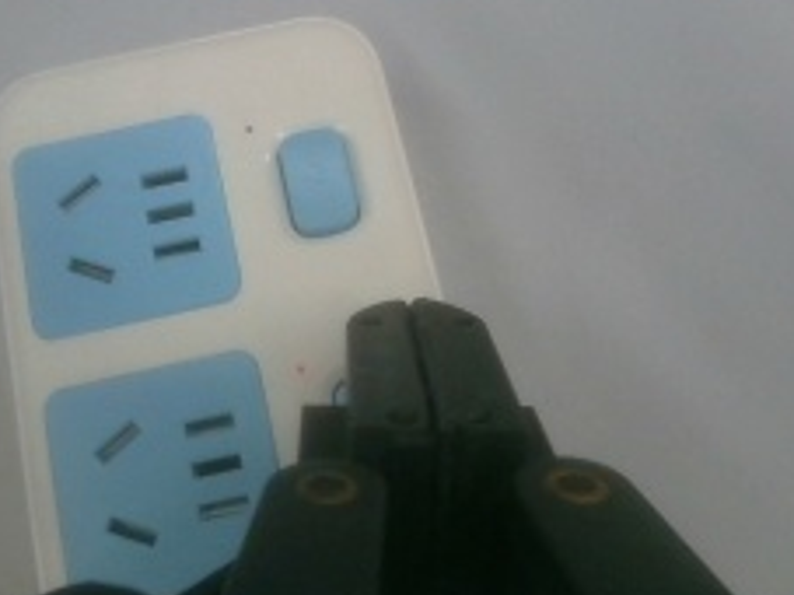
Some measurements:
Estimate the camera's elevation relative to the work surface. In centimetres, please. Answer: About 14.9 centimetres.
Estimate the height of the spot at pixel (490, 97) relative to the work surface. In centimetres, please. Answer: About 0.0 centimetres.
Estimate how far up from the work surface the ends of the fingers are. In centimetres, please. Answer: About 3.7 centimetres.
